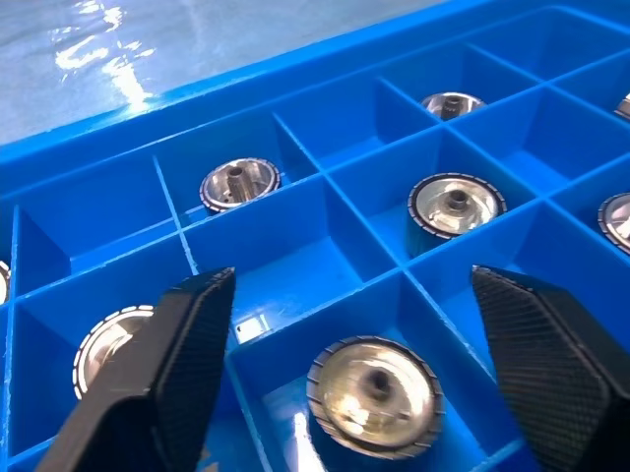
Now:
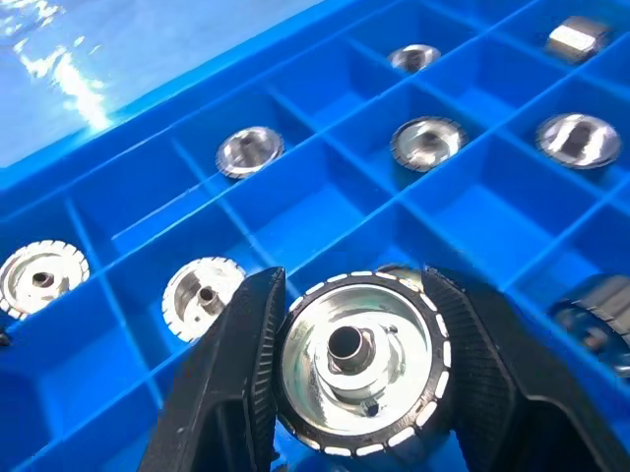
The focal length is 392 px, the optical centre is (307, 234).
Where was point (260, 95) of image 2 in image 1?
[265, 123]
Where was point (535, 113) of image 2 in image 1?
[600, 186]
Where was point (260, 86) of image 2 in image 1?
[266, 112]
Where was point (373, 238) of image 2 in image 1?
[364, 315]
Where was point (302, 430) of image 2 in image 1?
on the gripper
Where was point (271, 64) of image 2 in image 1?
[282, 89]
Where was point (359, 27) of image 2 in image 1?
[393, 63]
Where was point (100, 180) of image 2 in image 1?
[58, 190]
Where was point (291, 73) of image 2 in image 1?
[306, 103]
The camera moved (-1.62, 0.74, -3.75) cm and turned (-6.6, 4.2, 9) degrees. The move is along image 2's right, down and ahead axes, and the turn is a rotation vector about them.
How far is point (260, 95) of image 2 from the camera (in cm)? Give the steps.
Same point in image 1: (265, 123)
Lens distortion: small
With the camera's turn undone = (265, 123) rotated by (6.6, -4.2, -9) degrees = (212, 82)
Shift in x = 212 - 260 = -48 px
Pixels from centre = 212 - 307 = -95 px
Depth = (focal length × move right - pixels from centre × move ahead) / shift = (392 × (-1.62) - (-95) × (-3.75)) / (-48) = (-635.04 - 356.25) / (-48) = -991.29 / (-48) = 20.7 cm
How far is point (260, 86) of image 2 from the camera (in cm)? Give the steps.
Same point in image 1: (266, 112)
Lens distortion: small
With the camera's turn undone = (266, 112) rotated by (6.6, -4.2, -9) degrees = (211, 70)
Shift in x = 211 - 260 = -49 px
Pixels from centre = 211 - 307 = -96 px
Depth = (focal length × move right - pixels from centre × move ahead) / shift = (392 × (-1.62) - (-96) × (-3.75)) / (-49) = (-635.04 - 360) / (-49) = -995.04 / (-49) = 20.3 cm
